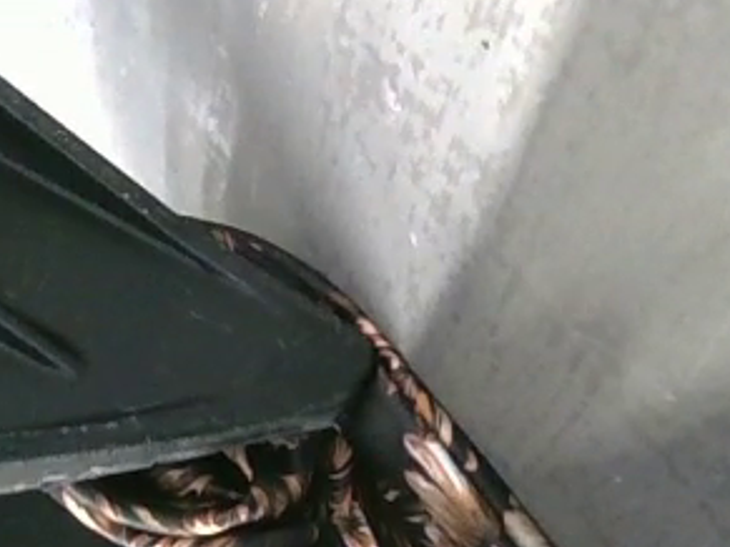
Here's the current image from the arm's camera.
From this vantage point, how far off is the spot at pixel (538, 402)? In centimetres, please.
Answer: 10.3
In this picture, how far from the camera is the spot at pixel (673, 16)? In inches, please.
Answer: 2.8
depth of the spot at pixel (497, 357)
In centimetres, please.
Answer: 10.6
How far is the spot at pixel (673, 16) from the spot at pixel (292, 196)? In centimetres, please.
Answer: 6.8
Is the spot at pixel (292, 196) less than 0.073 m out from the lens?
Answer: Nope.
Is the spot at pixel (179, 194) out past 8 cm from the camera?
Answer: Yep.
